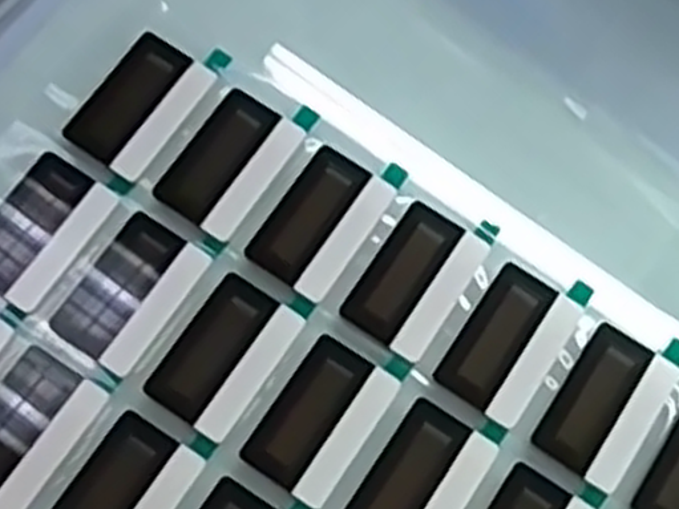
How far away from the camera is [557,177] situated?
405mm

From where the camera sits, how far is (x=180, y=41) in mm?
400

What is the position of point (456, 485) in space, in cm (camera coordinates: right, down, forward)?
(4.0, 8.0, 34.8)

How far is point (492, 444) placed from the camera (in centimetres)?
35.4

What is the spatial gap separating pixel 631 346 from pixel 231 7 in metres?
0.20

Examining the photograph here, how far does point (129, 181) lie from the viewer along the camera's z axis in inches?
15.00

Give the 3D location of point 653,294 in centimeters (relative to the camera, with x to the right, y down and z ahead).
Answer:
(11.9, 1.6, 38.7)

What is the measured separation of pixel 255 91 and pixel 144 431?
0.446 ft

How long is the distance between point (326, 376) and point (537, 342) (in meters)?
0.08

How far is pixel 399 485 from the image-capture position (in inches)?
13.68

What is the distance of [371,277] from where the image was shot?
0.37 meters

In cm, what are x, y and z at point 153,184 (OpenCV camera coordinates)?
(-6.9, -2.5, 38.2)

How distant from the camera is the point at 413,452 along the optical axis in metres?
0.35

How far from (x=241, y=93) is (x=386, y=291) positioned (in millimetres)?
95

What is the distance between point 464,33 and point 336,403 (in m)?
0.16

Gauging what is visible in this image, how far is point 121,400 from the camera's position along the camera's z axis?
0.35 meters

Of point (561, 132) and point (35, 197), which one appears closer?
point (35, 197)

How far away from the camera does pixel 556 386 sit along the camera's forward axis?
36.4 centimetres

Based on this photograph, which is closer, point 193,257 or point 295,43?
point 193,257

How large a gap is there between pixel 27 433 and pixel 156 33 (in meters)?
0.16
